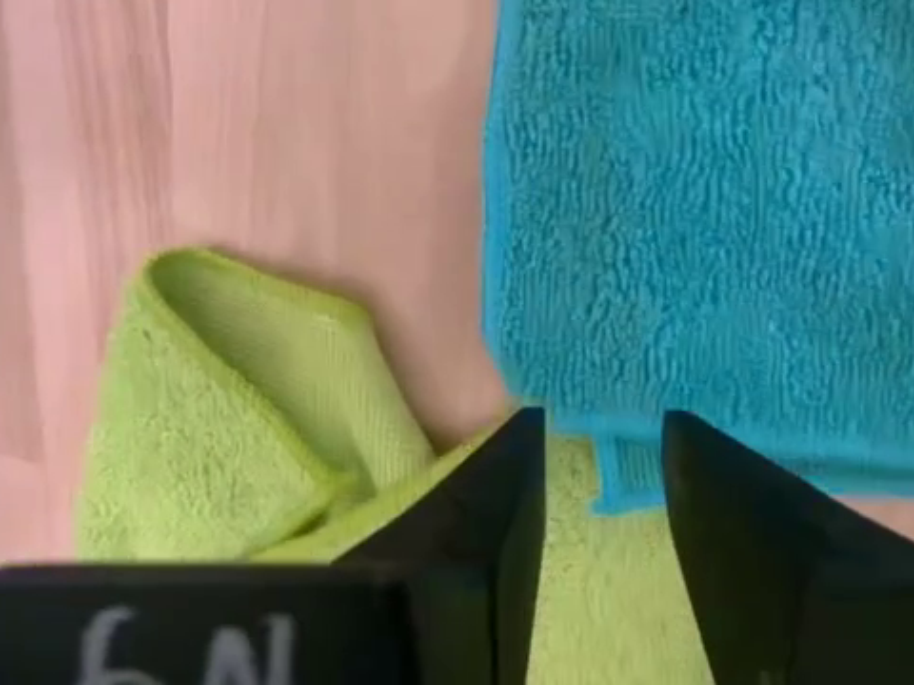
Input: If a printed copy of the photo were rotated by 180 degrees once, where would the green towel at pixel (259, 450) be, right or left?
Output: right
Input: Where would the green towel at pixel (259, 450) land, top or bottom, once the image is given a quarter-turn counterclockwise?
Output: bottom
